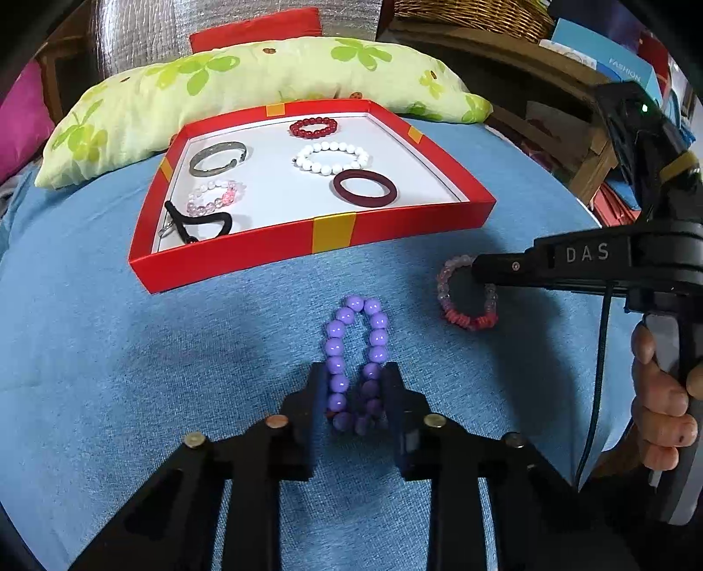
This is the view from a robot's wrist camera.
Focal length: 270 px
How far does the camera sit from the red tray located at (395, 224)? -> About 17.0 centimeters.
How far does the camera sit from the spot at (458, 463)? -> About 5.8 centimeters.
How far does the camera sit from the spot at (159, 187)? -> About 17.3 centimeters.
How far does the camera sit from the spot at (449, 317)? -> About 15.0 centimeters.
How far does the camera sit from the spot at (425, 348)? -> About 14.0 centimeters.
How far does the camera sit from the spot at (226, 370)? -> About 12.3 centimeters.
